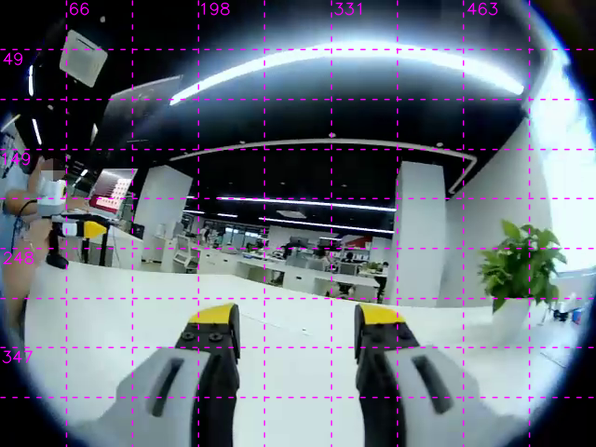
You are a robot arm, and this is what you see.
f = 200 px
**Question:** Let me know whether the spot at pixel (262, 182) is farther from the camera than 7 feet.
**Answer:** Yes.

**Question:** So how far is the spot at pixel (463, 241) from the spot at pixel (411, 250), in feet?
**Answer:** ~3.6 feet.

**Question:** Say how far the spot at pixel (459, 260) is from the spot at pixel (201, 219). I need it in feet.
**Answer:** ~18.2 feet.

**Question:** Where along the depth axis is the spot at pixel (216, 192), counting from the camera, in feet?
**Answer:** ~15.5 feet.

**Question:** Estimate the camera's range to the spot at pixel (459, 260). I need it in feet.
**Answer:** ~7.2 feet.

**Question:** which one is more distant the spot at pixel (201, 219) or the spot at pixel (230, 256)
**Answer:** The spot at pixel (201, 219).

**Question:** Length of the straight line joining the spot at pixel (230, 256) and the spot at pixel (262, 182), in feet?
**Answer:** ~7.6 feet.

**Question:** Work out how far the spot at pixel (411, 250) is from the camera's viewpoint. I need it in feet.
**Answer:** ~7.1 feet.

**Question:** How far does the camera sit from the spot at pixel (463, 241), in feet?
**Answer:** ~7.1 feet.

